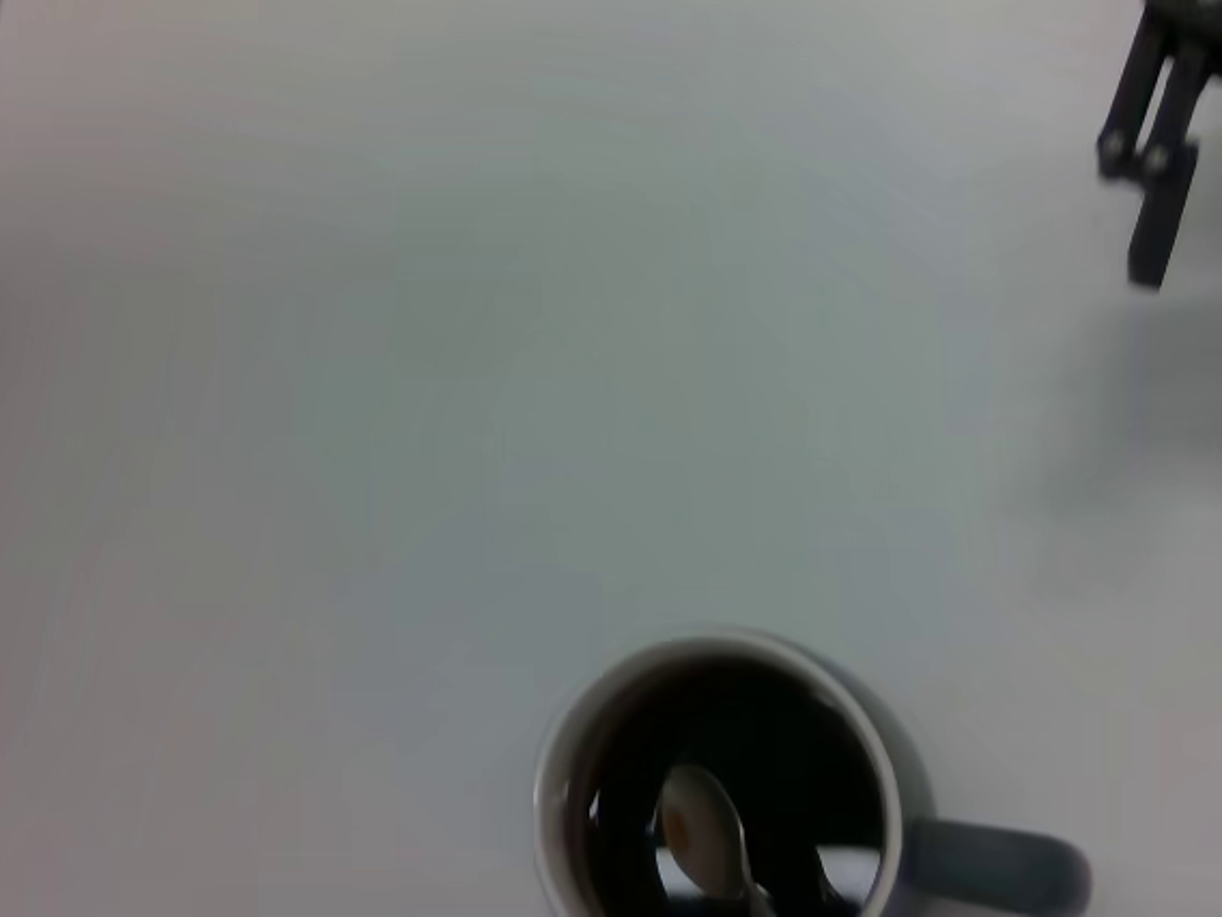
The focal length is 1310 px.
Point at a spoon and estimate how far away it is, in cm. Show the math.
Position in the image: (702, 829)
Endpoints: (674, 858), (743, 834)
Apparent span = sqrt((743 - 674)**2 + (858 - 834)**2) = 73 px
Actual span ~ 2.0 cm
Distance from the camera = focal length * actual span / apparent span = 1310 * 2.0 / 73 = 35.9 cm
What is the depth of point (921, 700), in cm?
35.6
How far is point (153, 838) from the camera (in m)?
0.409
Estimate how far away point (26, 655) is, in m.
0.445
